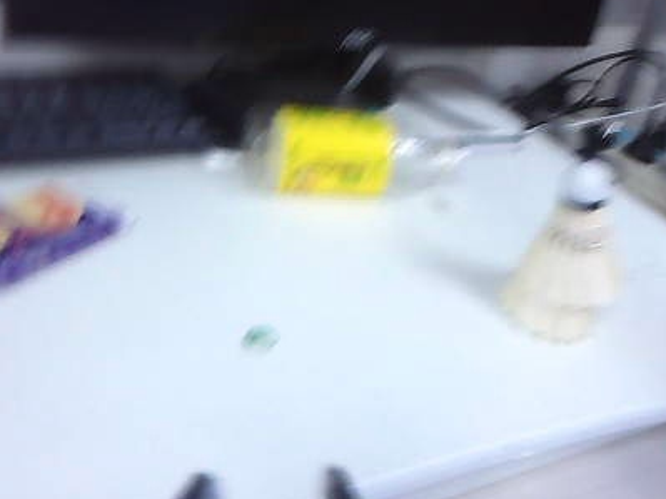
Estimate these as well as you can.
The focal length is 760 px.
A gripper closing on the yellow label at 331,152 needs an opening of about 8.8 cm.
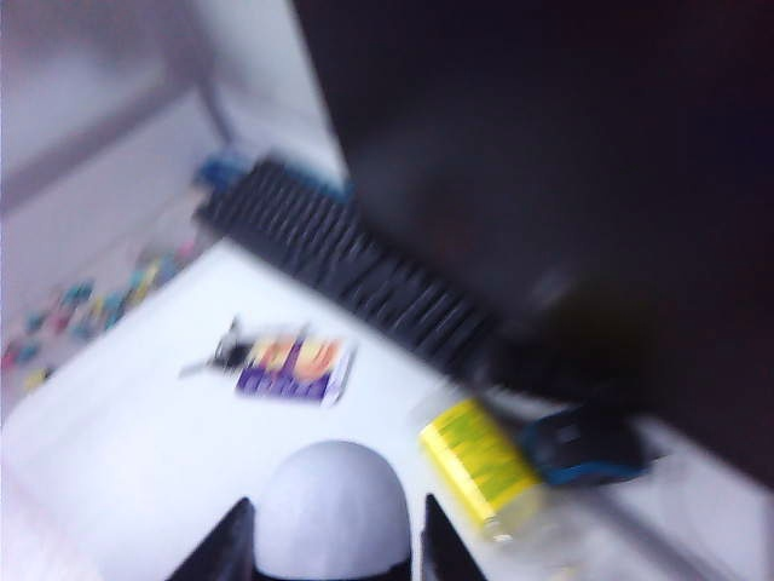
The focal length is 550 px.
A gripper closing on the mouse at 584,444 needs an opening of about 6.0 cm.
